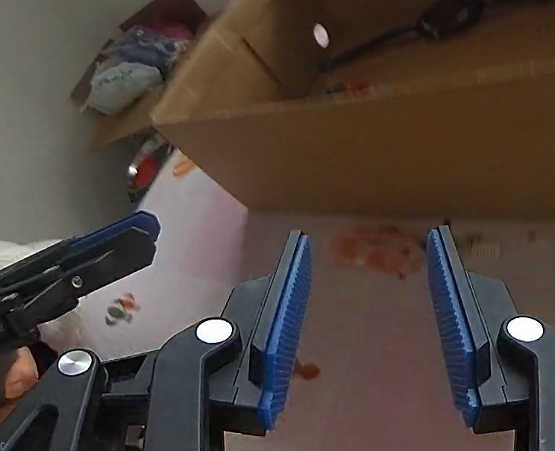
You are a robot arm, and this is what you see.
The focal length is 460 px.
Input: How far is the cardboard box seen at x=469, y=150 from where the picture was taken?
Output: about 19.0cm
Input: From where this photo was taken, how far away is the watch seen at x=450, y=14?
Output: about 33.7cm
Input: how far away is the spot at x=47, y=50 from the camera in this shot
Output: about 139.6cm
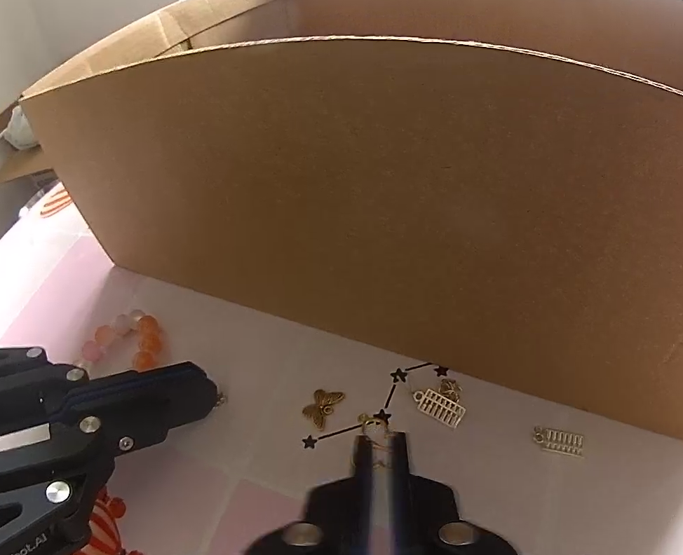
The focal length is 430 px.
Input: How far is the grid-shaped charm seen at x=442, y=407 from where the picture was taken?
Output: about 15.6cm
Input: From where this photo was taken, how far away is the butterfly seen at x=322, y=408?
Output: about 16.3cm
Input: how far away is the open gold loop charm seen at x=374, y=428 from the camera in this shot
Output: about 15.4cm
